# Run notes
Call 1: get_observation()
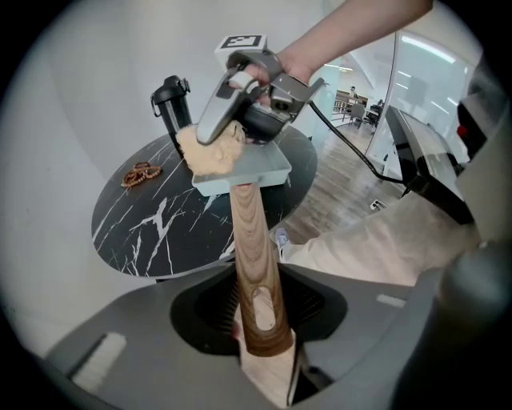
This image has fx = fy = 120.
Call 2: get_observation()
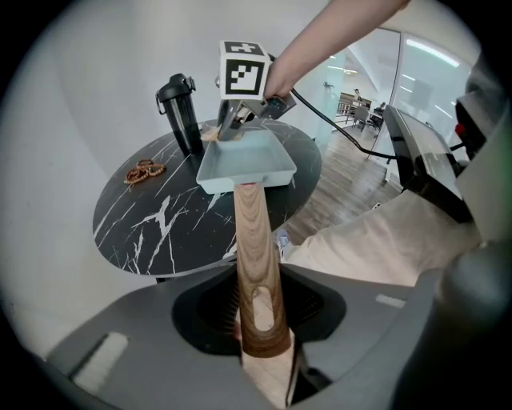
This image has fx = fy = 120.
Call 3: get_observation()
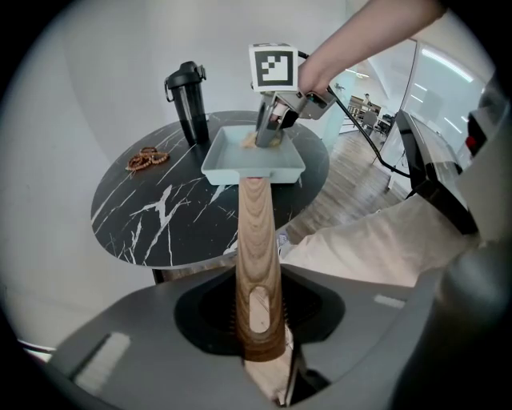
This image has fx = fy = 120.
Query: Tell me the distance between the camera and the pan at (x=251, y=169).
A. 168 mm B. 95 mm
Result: A
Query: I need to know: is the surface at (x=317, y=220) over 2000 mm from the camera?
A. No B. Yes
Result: A
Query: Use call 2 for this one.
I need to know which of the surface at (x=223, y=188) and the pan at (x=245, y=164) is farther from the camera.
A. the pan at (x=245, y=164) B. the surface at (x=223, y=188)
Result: A
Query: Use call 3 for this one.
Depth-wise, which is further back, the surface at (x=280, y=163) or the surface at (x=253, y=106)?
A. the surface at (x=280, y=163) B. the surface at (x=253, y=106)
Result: B
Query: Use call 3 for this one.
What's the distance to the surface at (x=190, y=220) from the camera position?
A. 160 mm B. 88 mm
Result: A
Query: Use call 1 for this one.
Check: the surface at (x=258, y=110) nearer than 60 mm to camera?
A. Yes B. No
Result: B
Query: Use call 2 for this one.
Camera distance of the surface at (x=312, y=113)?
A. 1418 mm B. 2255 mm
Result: A
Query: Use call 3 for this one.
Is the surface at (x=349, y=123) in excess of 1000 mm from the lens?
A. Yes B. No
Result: A
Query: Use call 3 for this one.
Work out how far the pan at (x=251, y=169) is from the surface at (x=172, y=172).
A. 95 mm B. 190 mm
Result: B
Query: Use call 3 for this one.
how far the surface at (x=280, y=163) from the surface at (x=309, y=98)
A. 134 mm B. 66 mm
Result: A
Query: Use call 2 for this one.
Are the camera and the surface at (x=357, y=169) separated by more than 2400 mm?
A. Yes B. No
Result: B
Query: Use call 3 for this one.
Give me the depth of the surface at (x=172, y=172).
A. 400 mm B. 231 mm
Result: B
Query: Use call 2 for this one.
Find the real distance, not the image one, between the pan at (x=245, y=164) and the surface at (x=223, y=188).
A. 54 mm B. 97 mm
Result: B
